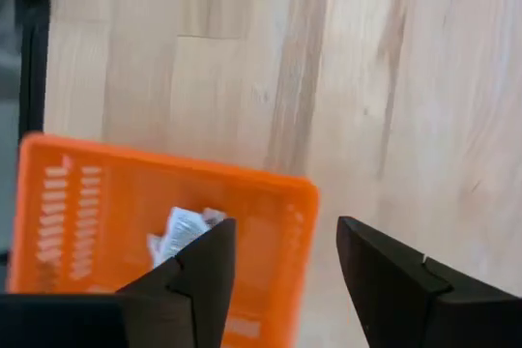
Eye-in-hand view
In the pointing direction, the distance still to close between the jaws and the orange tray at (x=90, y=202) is 90 millimetres.
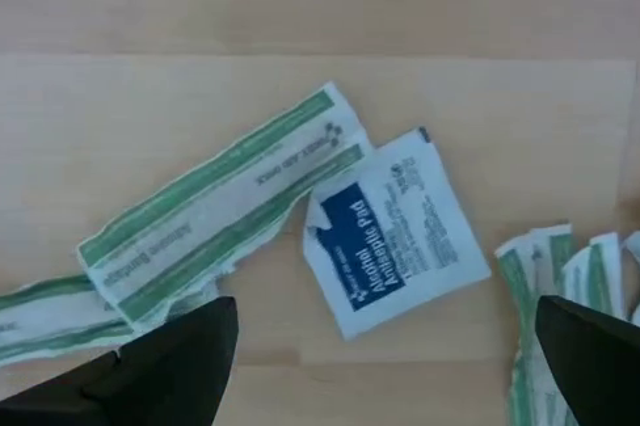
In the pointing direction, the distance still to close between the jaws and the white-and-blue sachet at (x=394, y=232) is 23 millimetres.
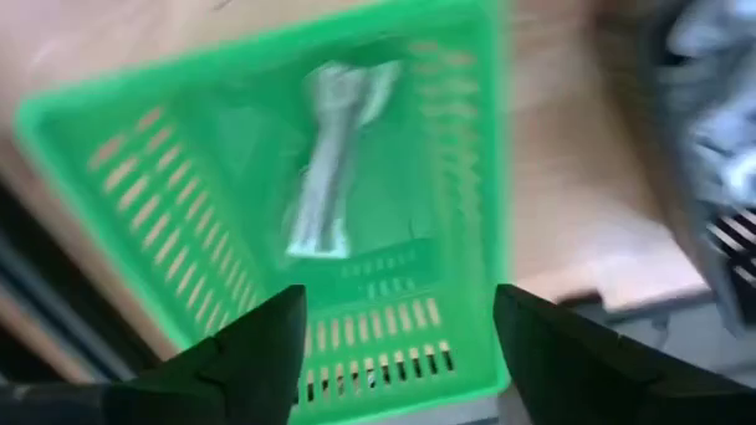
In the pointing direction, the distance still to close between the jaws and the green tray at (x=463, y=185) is 33 millimetres.
